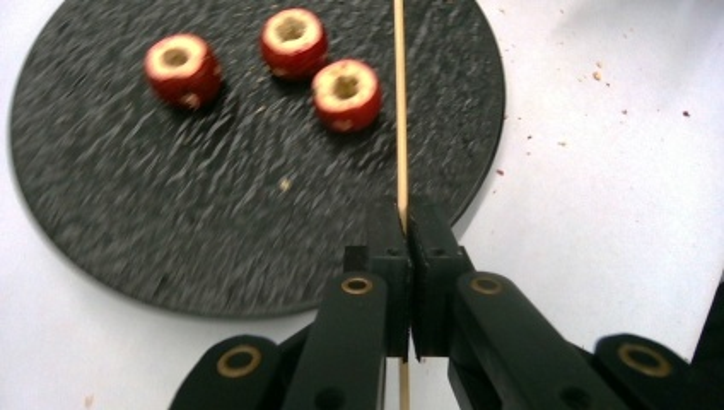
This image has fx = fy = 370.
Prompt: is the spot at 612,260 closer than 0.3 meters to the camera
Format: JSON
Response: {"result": true}

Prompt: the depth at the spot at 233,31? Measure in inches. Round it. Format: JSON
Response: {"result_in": 7}

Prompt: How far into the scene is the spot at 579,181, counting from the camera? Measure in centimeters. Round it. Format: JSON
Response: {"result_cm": 17}

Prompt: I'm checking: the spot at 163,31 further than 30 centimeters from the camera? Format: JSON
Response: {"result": false}

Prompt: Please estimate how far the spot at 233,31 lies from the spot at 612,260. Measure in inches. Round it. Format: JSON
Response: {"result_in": 8}

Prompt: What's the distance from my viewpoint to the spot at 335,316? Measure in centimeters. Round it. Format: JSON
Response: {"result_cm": 6}

